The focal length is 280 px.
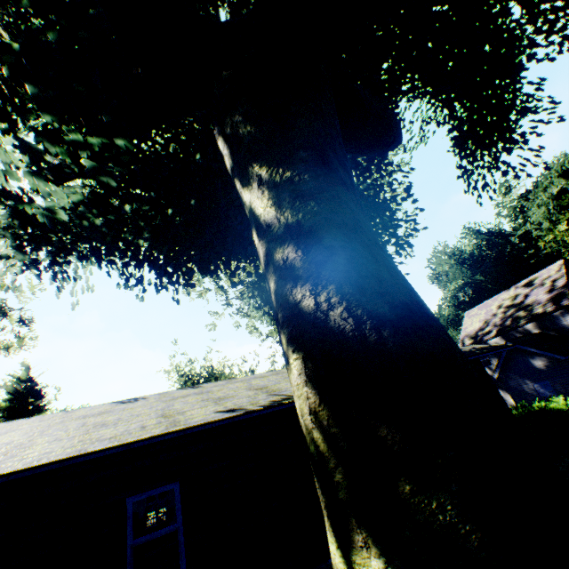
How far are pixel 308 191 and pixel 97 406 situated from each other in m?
11.7

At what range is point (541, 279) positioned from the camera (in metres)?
28.2

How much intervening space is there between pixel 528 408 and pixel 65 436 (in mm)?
19299

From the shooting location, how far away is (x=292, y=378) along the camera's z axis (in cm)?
227

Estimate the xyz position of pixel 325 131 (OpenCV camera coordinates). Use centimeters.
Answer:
(49, -183, 339)

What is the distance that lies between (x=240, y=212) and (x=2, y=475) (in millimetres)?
8302

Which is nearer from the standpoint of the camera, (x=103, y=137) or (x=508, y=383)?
(x=103, y=137)

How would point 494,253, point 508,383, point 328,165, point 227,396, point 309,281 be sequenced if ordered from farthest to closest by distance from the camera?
point 494,253 → point 508,383 → point 227,396 → point 328,165 → point 309,281

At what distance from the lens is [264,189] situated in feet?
9.89

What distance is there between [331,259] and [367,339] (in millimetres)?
710

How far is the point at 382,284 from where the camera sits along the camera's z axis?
7.26ft

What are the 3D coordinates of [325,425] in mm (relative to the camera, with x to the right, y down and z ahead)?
(274, 935, 1887)

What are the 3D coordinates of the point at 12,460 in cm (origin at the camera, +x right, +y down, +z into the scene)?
(-506, 327, 530)

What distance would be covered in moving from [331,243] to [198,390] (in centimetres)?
1018

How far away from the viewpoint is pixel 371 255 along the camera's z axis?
240 cm

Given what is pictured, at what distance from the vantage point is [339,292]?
216 cm

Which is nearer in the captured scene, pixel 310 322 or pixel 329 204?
pixel 310 322

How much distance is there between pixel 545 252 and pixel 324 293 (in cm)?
8359

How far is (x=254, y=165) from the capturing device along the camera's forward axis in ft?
10.4

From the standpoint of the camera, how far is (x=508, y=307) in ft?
97.8

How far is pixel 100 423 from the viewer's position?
743 cm

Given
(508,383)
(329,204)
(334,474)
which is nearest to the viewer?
(334,474)

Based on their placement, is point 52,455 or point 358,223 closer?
point 358,223
